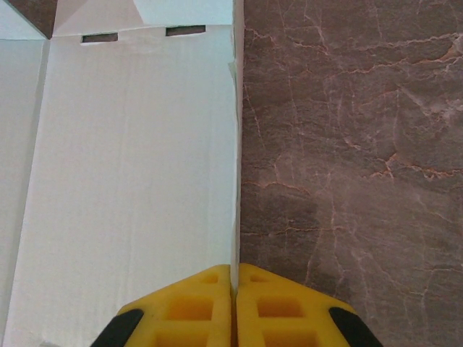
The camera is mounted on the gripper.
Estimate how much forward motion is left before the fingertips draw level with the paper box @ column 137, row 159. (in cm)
4.5 cm more.
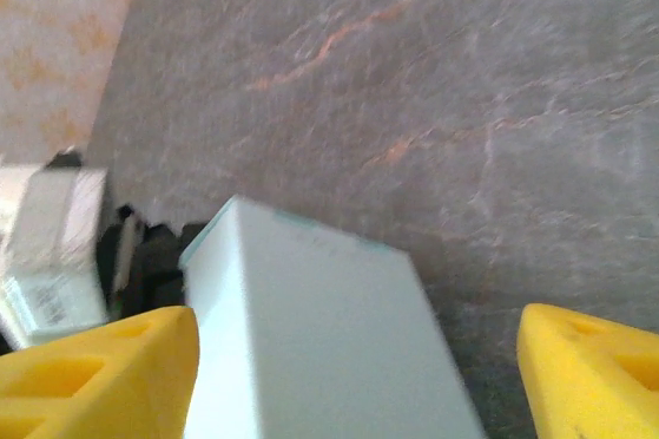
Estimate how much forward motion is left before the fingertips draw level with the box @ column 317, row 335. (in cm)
3.9 cm more.
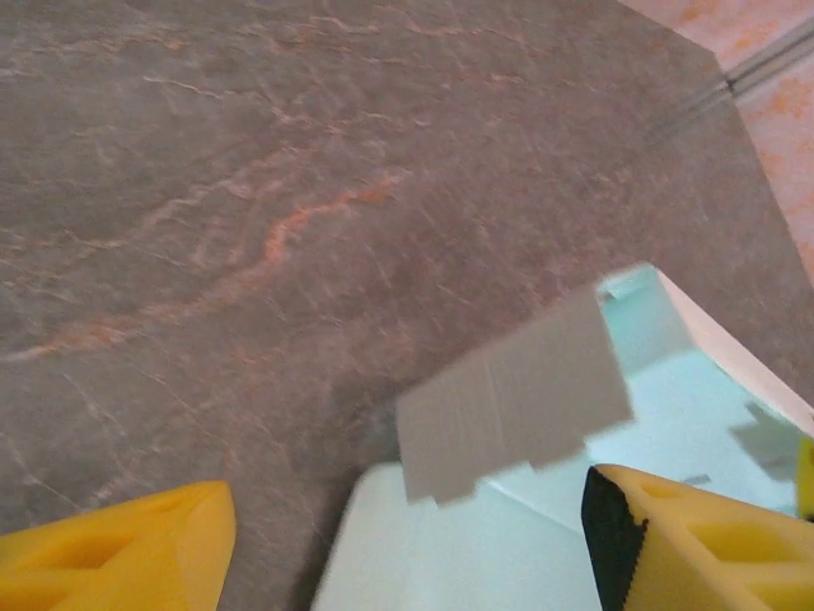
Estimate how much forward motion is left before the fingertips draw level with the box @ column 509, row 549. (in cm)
8.6 cm more.
